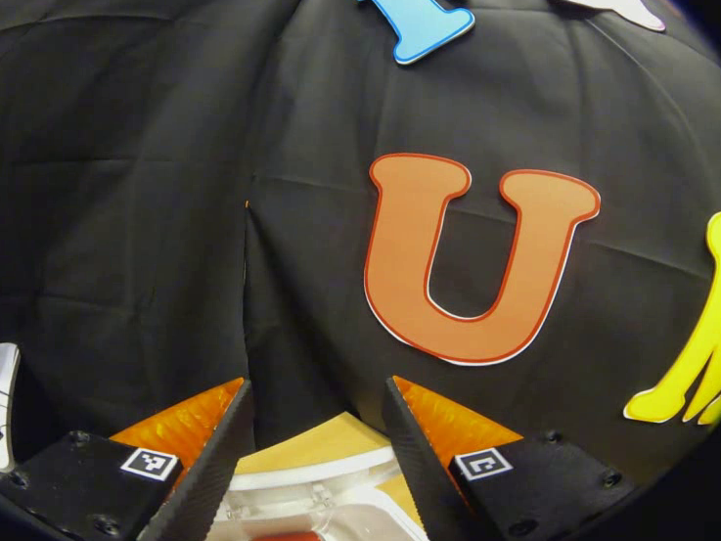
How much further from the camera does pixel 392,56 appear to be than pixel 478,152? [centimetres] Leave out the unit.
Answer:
5.5
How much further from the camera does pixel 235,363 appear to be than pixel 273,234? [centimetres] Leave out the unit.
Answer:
12.7
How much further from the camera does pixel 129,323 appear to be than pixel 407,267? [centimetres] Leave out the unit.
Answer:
11.4
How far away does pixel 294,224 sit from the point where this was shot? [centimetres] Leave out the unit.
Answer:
53.6
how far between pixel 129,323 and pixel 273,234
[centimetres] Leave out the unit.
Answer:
39.5
